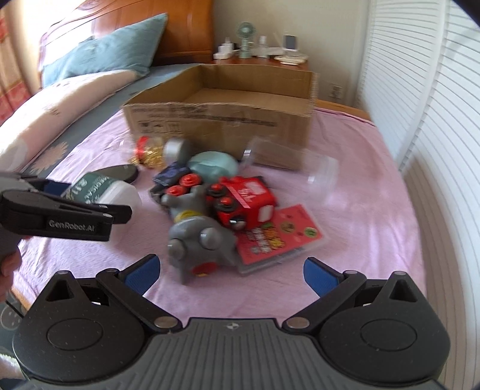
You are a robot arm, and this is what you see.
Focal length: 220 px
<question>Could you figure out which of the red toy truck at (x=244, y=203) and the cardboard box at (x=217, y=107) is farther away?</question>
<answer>The more distant is the cardboard box.</answer>
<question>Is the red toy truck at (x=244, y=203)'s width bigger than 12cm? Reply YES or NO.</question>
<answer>NO.</answer>
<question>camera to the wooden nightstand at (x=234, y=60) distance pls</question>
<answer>That's 93.8cm.</answer>
